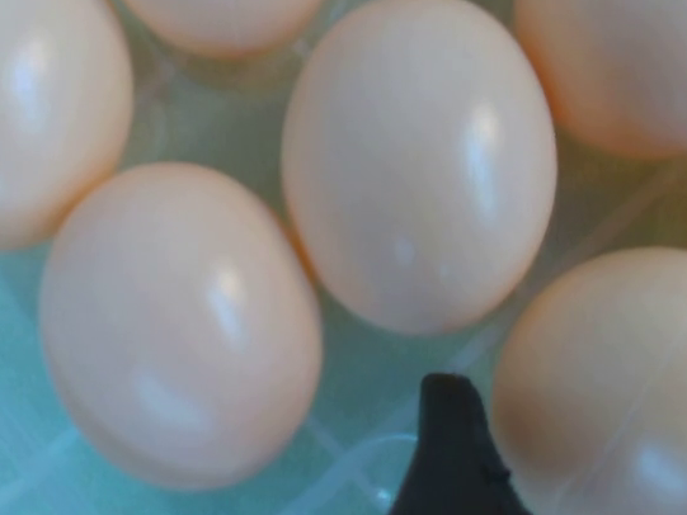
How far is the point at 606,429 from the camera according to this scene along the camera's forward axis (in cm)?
11.0

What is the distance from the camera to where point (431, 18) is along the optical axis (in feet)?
0.36

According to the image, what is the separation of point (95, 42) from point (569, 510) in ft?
0.34

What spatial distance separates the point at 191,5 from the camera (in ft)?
0.40

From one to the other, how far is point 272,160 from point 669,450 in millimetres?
89

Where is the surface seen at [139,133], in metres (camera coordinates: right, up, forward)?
(-0.041, 0.025, 0.157)

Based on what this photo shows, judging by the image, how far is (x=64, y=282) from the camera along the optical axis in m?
0.12

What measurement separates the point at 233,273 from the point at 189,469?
1.23 inches

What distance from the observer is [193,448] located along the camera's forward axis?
0.380ft

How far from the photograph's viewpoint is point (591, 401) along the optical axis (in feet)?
0.37

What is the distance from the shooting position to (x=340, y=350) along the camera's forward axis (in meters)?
0.16

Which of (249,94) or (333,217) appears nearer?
(333,217)

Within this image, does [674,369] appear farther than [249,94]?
No

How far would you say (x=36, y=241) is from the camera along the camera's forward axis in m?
0.13

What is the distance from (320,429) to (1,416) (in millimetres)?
68

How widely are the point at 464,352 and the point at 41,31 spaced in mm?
94

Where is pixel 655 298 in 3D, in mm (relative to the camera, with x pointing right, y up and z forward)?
(45, -6, 113)

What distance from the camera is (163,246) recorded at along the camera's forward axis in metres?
0.11

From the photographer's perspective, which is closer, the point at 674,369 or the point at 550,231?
the point at 674,369

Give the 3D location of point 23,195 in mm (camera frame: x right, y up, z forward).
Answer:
(-50, 10, 122)

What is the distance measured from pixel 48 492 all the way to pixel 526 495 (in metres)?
0.10
